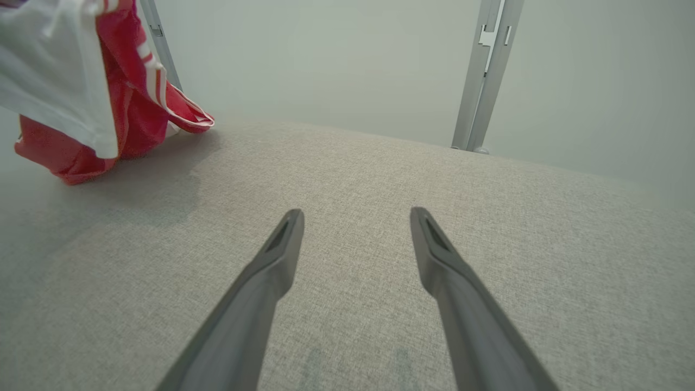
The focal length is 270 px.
(1) Looking at this photo, would you say the point at (45, 175) is nearer to the camera than the point at (375, 282)? Reply YES or NO.
Solution: NO
(2) Looking at this photo, would you say the point at (157, 147) is nearer to the camera than the garment near (76, 92)? Reply YES or NO.
Solution: NO
(3) Looking at this photo, would you say the point at (481, 159) is nearer to the camera than the point at (271, 52)? Reply YES or NO.
Solution: YES
